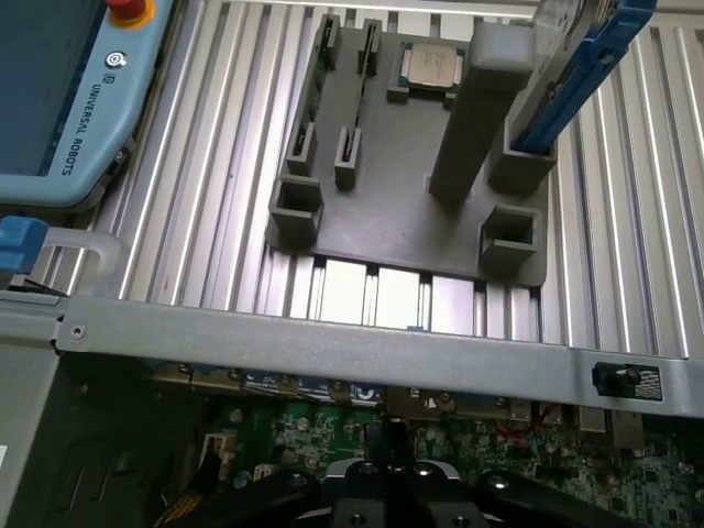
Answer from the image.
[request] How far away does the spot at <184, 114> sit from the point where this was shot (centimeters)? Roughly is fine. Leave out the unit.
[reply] 37
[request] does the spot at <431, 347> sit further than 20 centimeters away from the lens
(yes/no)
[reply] No.
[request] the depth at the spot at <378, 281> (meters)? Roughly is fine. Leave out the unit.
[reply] 0.32
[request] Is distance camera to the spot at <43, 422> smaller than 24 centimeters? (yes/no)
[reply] Yes.
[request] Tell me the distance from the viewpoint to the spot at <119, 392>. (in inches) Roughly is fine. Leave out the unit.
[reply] 7
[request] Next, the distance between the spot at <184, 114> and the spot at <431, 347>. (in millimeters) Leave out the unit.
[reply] 332
